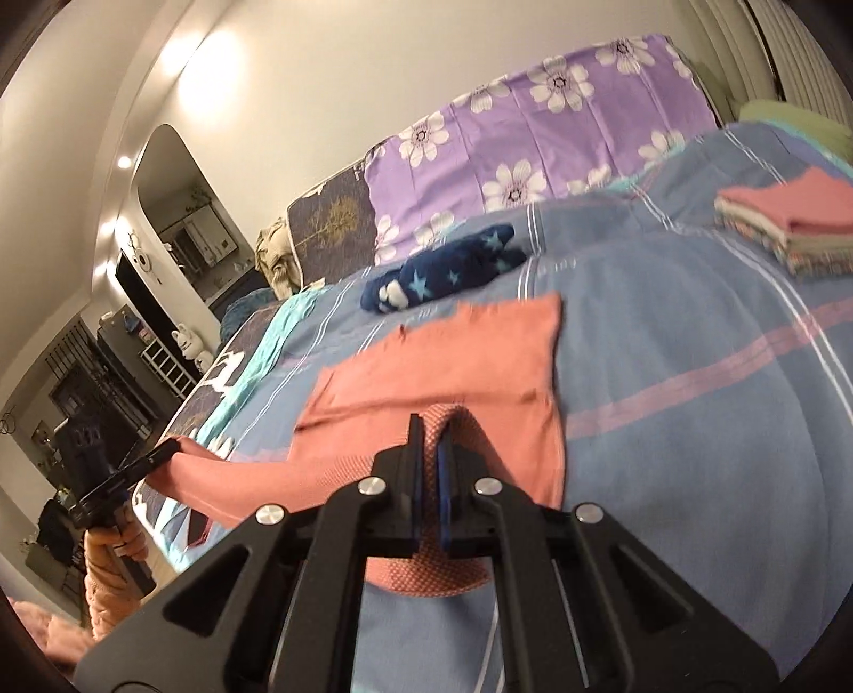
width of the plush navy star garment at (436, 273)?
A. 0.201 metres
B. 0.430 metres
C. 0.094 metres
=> C
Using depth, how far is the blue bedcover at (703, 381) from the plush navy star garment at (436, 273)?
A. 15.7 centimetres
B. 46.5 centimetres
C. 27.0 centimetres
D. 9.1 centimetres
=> B
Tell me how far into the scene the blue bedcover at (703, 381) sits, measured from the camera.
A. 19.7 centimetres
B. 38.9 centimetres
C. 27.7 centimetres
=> A
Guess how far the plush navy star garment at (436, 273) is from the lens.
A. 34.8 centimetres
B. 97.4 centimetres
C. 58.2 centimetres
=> C
